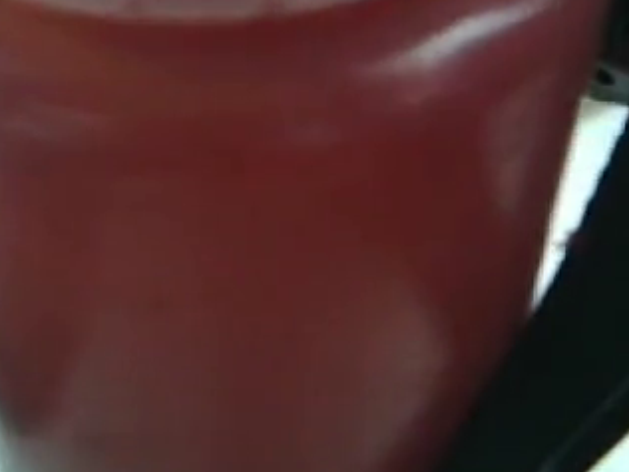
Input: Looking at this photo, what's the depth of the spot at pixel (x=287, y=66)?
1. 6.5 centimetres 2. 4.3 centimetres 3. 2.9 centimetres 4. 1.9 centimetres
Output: 1.
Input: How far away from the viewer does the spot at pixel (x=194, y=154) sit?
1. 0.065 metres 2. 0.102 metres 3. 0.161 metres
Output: 1.
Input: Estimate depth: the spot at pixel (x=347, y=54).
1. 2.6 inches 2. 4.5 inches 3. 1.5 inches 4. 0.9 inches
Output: 1.
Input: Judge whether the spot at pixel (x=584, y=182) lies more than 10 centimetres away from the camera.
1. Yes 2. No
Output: 1.
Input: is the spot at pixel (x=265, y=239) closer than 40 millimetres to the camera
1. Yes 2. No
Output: 2.
